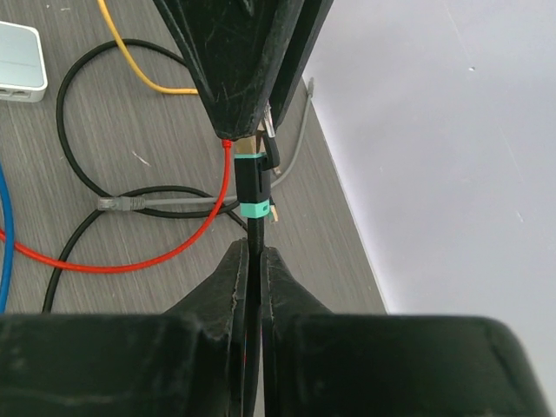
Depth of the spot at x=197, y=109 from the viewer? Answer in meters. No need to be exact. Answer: Roughly 0.48 m from the viewpoint.
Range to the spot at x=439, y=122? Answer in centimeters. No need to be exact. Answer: I'd estimate 52 cm.
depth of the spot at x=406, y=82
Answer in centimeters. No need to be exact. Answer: It's 55 cm away.
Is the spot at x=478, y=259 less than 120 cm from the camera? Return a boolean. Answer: true
